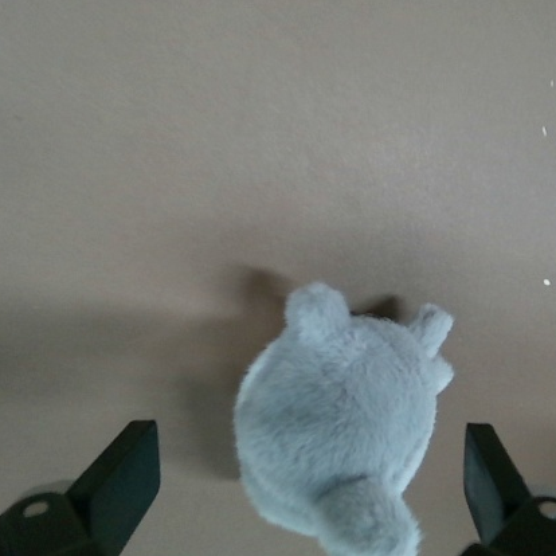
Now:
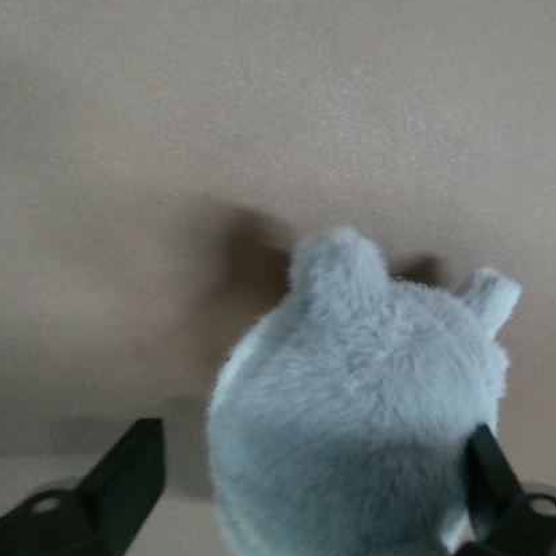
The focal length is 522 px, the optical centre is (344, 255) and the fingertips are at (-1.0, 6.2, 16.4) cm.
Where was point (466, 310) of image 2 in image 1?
[408, 334]
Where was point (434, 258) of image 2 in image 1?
[395, 298]
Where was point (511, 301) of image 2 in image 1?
[445, 327]
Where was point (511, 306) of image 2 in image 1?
[446, 331]
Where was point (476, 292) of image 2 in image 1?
[419, 321]
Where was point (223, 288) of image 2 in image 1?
[242, 314]
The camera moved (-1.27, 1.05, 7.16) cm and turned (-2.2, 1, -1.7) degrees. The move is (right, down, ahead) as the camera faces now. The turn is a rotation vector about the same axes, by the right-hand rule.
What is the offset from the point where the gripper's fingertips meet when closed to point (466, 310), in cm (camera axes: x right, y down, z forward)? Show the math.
Same point in image 1: (408, 334)
Lens distortion: small
With the camera's turn undone = (408, 334) rotated by (2.2, -1, 1.7) degrees = (396, 315)
Disparity in x = 396 - 466 = -70 px
Pixels from centre = 396 - 344 = 52 px
Depth = (focal length × move right - pixels from centre × move ahead) / disparity = (522 × (-1.27) - 52 × 7.16) / (-70) = (-662.94 - 372.32) / (-70) = -1035.26 / (-70) = 14.8 cm
Right of the camera = (x - centre x) × depth / focal length = (466 - 344) × 14.8 / 522 = 3.5 cm
Down from the camera = (y - centre y) × depth / focal length = (310 - 255) × 14.8 / 522 = 1.6 cm
From the fingertips = (right, down, depth) - fingertips = (3.5, 1.6, 14.8) - (-1.0, 6.2, 16.4) = (4.5, -4.6, -1.6) cm
Would closing now pinch that exact spot? no
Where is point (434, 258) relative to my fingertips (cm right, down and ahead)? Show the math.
Same point in image 1: (395, 298)
Lens distortion: small
With the camera's turn undone = (395, 298) rotated by (2.2, -1, 1.7) degrees = (385, 279)
Disparity in x = 385 - 434 = -49 px
Pixels from centre = 385 - 344 = 41 px
Depth = (focal length × move right - pixels from centre × move ahead) / disparity = (522 × (-1.27) - 41 × 7.16) / (-49) = (-662.94 - 293.56) / (-49) = -956.5 / (-49) = 19.5 cm
Right of the camera = (x - centre x) × depth / focal length = (434 - 344) × 19.5 / 522 = 3.4 cm
Down from the camera = (y - centre y) × depth / focal length = (258 - 255) × 19.5 / 522 = 0.1 cm
From the fingertips = (right, down, depth) - fingertips = (3.4, 0.1, 19.5) - (-1.0, 6.2, 16.4) = (4.4, -6.1, 3.1) cm
Would closing now pinch that exact spot? no
